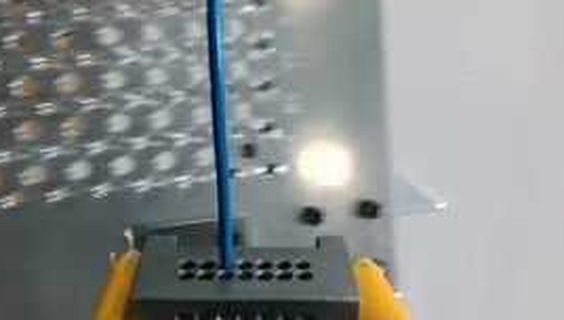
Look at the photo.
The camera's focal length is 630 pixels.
Prompt: Which object has the greater depth, the surface at (34, 3) or the surface at (424, 186)?
Response: surface at (424, 186)

